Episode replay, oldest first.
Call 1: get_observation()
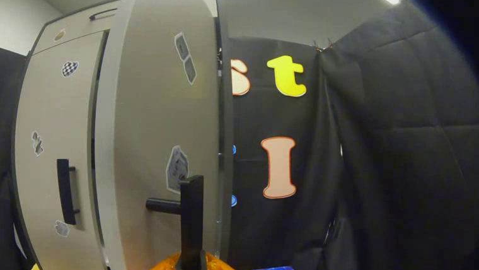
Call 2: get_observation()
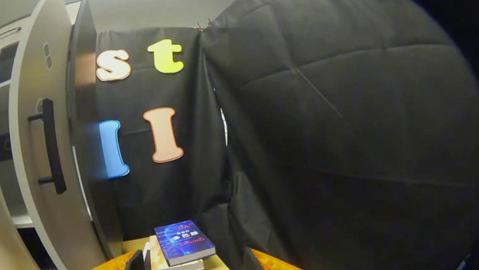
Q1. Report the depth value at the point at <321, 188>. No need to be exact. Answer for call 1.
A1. 93cm.

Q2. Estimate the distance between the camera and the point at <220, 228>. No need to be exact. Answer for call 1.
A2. 31cm.

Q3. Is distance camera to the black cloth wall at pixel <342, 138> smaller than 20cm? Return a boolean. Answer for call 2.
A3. False

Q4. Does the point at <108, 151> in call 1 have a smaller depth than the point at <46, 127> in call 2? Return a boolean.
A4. True

